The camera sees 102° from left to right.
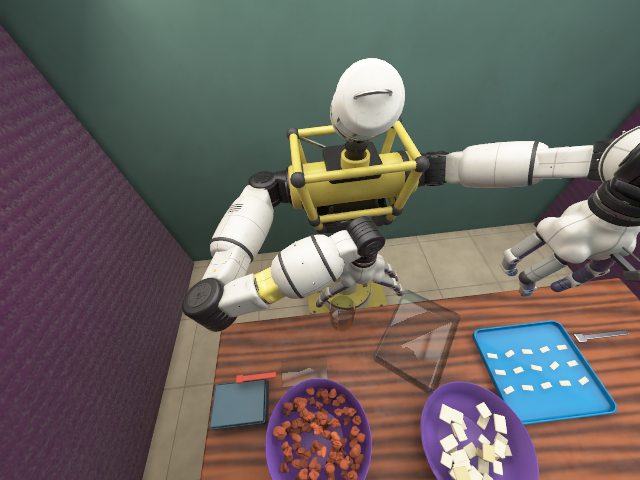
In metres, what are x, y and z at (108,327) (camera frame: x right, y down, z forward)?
(-1.035, 0.428, 1.263)

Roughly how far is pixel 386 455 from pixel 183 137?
1623 mm

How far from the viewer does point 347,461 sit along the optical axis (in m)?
0.700

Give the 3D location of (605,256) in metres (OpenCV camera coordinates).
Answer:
(0.529, 0.031, 0.478)

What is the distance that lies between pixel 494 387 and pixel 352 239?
29.62 inches

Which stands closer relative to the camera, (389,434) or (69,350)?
(389,434)

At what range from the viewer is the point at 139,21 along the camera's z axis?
99.1cm

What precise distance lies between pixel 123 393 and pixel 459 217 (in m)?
2.477

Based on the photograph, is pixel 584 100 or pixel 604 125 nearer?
pixel 584 100

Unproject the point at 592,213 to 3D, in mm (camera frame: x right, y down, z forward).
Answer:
(489, -48, 463)

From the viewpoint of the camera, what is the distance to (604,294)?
3.507 feet

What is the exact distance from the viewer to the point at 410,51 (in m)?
1.158

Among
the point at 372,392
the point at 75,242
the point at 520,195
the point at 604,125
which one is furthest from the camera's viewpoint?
the point at 520,195

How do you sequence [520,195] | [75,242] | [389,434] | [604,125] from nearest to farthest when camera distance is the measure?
[389,434] < [75,242] < [604,125] < [520,195]

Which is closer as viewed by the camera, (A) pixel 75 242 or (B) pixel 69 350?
(B) pixel 69 350

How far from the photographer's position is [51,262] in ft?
3.375

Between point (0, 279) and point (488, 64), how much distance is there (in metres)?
2.136

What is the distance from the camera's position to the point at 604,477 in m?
0.740

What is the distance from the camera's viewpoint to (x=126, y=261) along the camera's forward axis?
143.1 cm

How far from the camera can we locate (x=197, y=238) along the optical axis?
1.996 meters

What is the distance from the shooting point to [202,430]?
58.34 inches

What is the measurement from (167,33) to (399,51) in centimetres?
97.1

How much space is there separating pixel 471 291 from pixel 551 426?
3.853 feet
